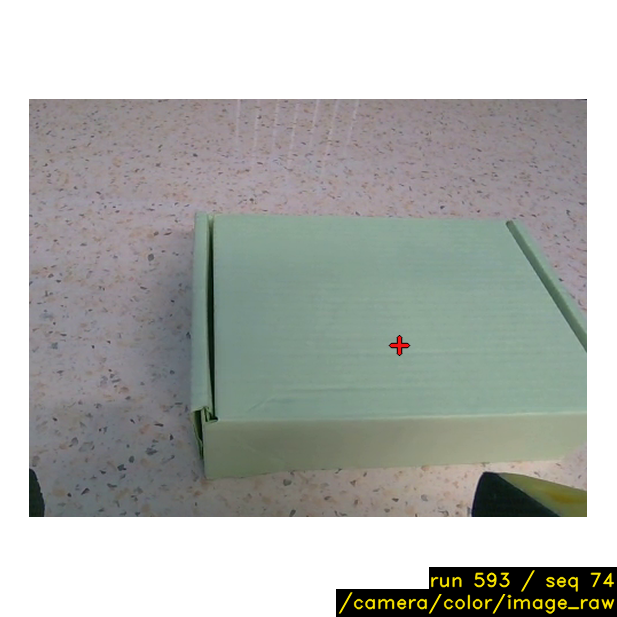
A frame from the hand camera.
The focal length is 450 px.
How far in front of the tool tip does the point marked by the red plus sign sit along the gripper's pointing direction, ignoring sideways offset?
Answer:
About 0.074 meters
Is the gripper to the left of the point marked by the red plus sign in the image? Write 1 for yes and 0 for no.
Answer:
1
